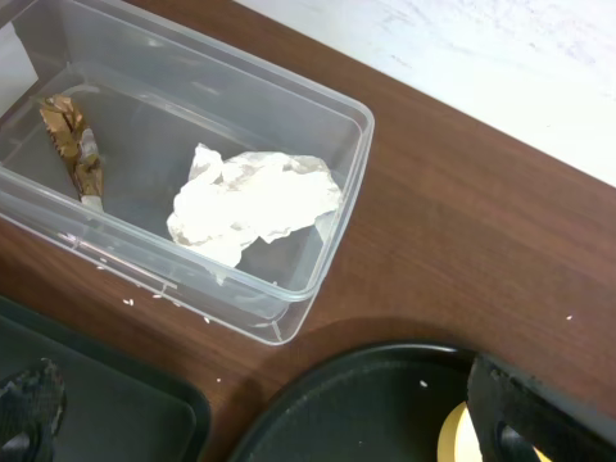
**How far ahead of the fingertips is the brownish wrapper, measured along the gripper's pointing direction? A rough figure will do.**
31 cm

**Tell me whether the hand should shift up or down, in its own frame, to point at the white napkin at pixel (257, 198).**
Down

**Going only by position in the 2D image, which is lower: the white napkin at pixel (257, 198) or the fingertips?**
The fingertips

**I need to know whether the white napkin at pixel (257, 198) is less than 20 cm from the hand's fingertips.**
Nope

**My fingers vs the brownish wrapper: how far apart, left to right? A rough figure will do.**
18 cm to the left

